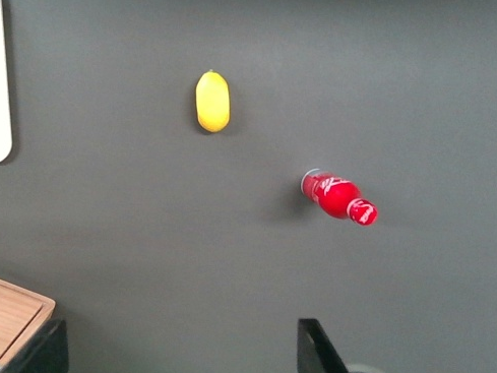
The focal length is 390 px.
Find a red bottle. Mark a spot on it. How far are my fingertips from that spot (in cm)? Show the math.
Where the fingertips would meet: pixel (178, 326), depth ≈ 15.5 cm
Red bottle: pixel (336, 195), depth ≈ 48.1 cm
Ahead = object depth - fingertip depth = 48.1 - 15.5 = 32.6 cm
Right of the fingertips ≈ 17.5 cm
Down from the fingertips ≈ -4.8 cm
Total distance = √(ahead² + right² + down²) = √(32.6² + 17.5² + (-4.8)²) = 37.3 cm
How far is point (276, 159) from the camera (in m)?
0.600
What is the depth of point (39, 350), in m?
0.120
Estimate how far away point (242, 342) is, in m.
0.658
